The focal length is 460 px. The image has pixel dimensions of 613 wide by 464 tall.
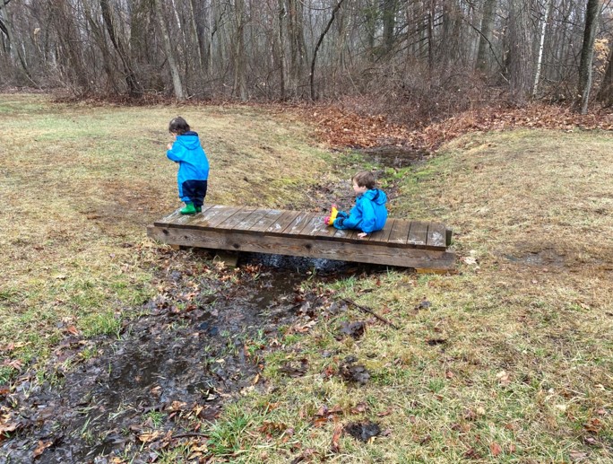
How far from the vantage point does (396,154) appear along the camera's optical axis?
1395 centimetres

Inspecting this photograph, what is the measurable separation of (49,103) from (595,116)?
2035cm

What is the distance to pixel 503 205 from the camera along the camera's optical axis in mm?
7926

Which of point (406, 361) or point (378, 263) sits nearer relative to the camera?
point (406, 361)

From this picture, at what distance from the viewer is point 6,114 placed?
15461 mm

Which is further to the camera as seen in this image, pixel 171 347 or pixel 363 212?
pixel 363 212

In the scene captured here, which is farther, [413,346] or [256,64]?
[256,64]

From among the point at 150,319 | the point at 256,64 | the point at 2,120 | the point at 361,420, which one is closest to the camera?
the point at 361,420

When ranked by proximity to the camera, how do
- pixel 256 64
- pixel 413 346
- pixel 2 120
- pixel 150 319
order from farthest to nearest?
pixel 256 64, pixel 2 120, pixel 150 319, pixel 413 346

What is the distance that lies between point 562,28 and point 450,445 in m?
23.3

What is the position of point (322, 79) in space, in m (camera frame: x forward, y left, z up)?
(21.12, -0.73, 7.07)

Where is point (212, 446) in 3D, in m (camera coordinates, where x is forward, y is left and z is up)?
(3.43, 0.71, -1.61)

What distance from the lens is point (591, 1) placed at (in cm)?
1342

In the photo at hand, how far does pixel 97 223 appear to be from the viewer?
23.2 feet

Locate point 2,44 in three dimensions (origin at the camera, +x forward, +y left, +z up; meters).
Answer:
(30.38, 20.30, 12.49)

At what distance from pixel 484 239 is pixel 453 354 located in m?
2.98

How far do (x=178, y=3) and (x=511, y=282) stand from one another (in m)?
21.7

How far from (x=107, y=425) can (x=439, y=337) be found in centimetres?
304

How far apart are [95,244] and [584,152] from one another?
410 inches

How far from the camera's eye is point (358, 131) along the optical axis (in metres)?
16.2

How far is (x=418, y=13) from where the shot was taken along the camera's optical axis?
68.6ft

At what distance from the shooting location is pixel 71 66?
19.5 m

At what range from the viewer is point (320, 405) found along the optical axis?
371cm
